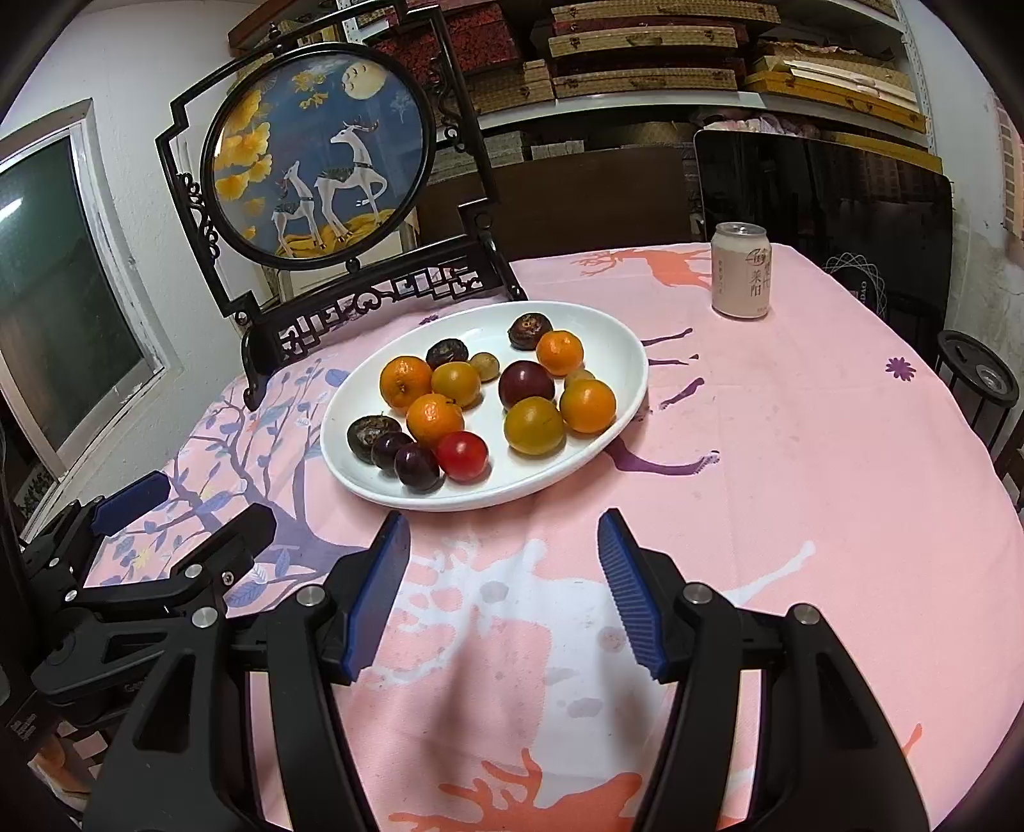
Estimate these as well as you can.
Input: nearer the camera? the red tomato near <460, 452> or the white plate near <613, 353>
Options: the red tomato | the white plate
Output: the red tomato
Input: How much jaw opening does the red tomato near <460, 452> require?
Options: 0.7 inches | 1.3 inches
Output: 1.3 inches
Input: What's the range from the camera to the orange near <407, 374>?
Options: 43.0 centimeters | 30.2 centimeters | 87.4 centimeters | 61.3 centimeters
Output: 30.2 centimeters
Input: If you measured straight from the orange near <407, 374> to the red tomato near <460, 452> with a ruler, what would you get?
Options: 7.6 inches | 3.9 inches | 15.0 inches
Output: 3.9 inches
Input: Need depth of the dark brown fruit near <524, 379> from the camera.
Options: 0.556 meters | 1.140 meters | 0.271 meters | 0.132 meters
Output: 0.271 meters
